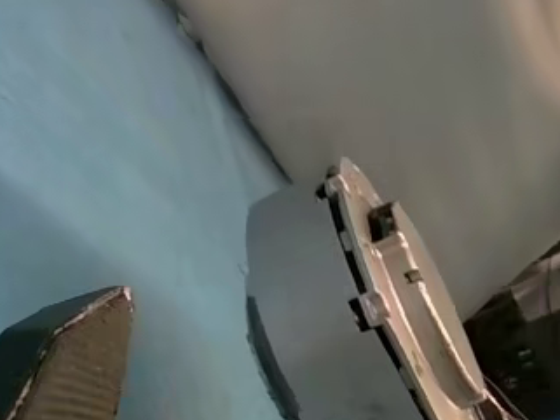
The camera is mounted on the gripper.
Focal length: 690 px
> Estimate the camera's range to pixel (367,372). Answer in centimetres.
13.8
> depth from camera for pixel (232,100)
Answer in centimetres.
60.2
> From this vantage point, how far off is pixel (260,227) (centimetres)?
15.6
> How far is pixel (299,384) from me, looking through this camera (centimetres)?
14.2
